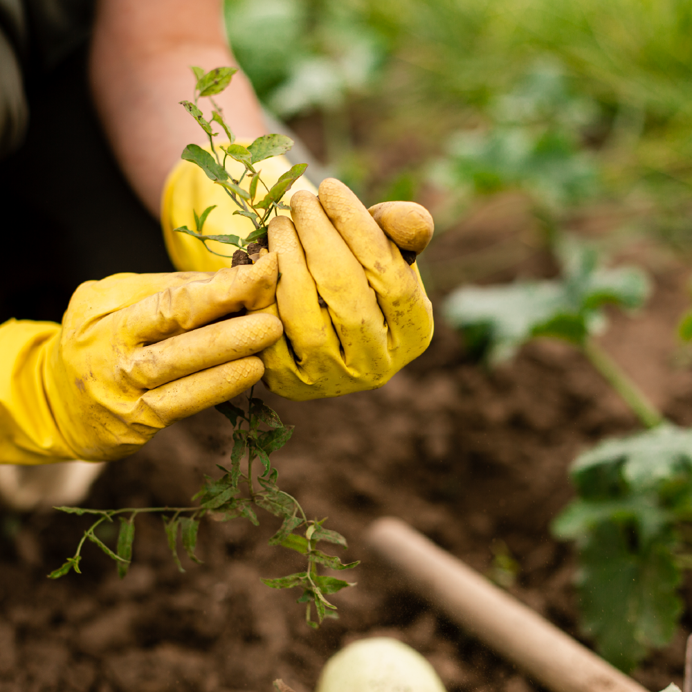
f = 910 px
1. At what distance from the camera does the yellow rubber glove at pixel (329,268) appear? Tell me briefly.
Depth: 48.1 centimetres.
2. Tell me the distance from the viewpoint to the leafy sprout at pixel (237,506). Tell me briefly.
Depth: 50.1 centimetres.
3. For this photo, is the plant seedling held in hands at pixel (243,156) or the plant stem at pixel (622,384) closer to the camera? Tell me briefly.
It's the plant seedling held in hands.
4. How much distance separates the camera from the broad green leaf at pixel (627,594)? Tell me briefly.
Approximately 64.7 centimetres.
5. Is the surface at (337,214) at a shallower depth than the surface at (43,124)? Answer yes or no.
Yes
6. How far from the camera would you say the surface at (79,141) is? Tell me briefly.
Depth: 83.6 centimetres.
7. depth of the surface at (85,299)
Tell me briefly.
Around 52.9 centimetres.
